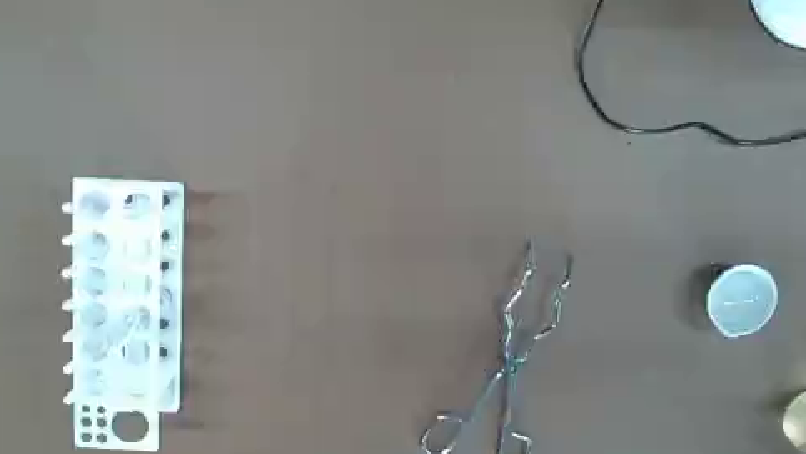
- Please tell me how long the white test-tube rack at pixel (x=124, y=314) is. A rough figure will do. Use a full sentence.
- Physically, the white test-tube rack at pixel (x=124, y=314) is about 0.22m in length.
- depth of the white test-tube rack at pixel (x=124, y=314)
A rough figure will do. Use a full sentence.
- The white test-tube rack at pixel (x=124, y=314) has a depth from the camera of 0.52m.
